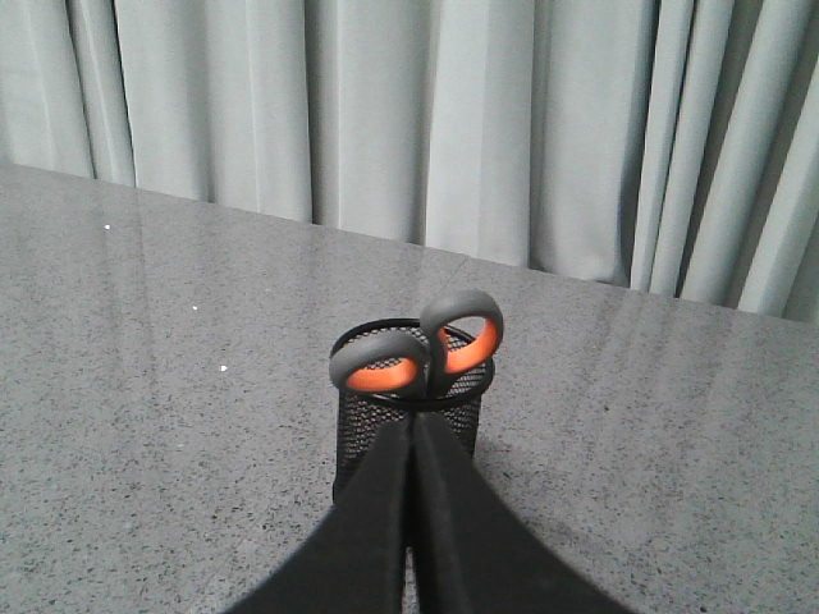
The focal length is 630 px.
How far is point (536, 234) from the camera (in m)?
0.745
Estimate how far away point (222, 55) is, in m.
0.767
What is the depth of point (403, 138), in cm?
73.3
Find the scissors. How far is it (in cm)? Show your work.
Pixel: (428, 376)
Edges: (353, 391), (502, 315)
Size in the image = √((502 − 353)² + (391 − 315)²) = 167 px
True size ≈ 7.9 cm
Distance from the camera = focal length × true size ÷ size in the image = 630 × 7.9 ÷ 167 = 29.8 cm
